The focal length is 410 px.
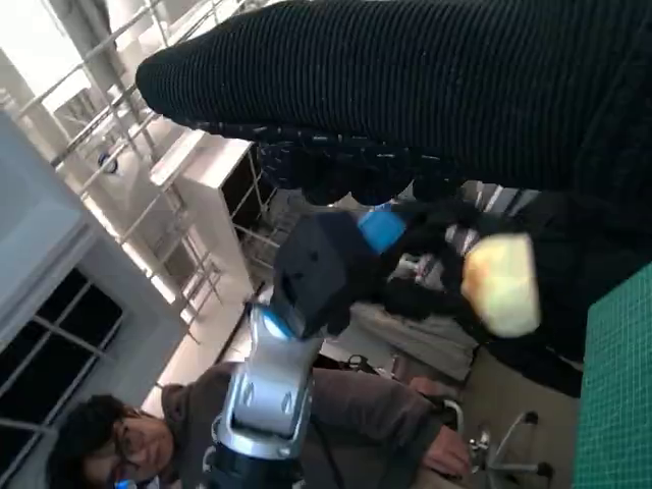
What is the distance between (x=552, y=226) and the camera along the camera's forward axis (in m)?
1.135

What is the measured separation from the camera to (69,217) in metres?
1.842

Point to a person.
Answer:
(336, 427)

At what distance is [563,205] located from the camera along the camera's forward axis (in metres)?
1.159

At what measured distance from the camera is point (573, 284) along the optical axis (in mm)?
1068

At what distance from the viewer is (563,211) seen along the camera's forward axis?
3.770 ft

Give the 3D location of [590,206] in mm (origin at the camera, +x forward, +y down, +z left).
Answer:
(1146, -103, -747)

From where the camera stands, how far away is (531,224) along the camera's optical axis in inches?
45.98

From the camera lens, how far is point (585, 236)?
3.647ft

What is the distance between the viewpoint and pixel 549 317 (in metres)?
1.175
